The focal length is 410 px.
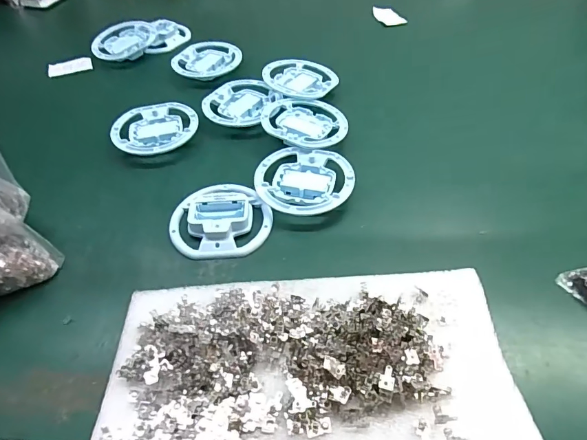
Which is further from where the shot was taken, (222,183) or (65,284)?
(222,183)

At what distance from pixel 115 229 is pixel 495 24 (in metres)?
0.838

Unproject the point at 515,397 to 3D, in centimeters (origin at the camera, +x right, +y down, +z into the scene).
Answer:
(16.1, 12.9, 29.8)

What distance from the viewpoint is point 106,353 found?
0.345m

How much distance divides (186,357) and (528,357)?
0.887 ft

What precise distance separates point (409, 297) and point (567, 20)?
81.1cm

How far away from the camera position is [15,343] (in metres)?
0.353

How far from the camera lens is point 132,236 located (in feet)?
1.395

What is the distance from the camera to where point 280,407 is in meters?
0.299

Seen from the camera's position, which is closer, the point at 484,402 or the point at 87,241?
the point at 484,402

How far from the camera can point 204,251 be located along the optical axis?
0.405 m

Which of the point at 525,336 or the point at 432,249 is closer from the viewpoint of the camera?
the point at 525,336

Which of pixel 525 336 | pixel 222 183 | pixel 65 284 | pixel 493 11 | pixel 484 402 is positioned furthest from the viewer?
pixel 493 11

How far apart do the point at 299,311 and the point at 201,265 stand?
0.384 feet

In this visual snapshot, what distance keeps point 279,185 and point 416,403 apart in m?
0.254

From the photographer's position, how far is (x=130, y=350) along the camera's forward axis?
332mm

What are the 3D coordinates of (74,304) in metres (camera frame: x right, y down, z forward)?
(-0.201, 0.077, 0.377)

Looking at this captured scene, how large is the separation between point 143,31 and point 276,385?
0.669 m

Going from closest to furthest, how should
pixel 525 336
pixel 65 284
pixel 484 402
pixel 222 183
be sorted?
pixel 484 402 < pixel 525 336 < pixel 65 284 < pixel 222 183

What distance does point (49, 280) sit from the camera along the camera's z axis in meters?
0.399

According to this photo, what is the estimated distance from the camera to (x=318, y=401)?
0.293 metres

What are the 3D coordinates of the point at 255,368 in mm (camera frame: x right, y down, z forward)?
(-29, 114, 315)

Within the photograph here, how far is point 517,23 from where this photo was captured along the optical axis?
0.847 metres
